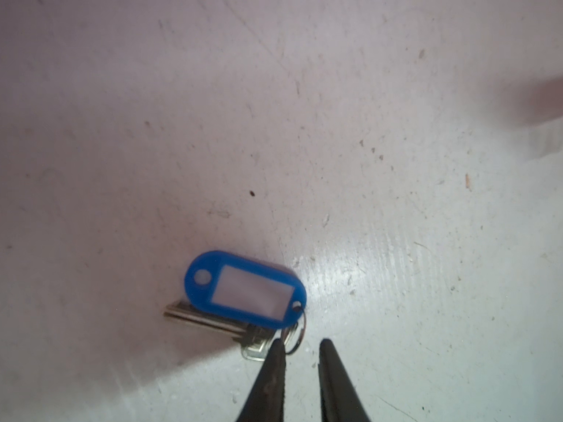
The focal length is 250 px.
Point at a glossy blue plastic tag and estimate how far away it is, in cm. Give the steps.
Position in the image: (237, 288)
Edge pixels: (185, 274), (305, 305)
Size in pixels = √((305 - 185)² + (305 - 274)²) = 124 px
Real size ≈ 5.0 cm
Distance = focal length × real size / size in pixels = 250 × 5.0 / 124 = 10.1 cm
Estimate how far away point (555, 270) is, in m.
0.16
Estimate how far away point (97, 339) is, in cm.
8.7
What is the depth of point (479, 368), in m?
0.16
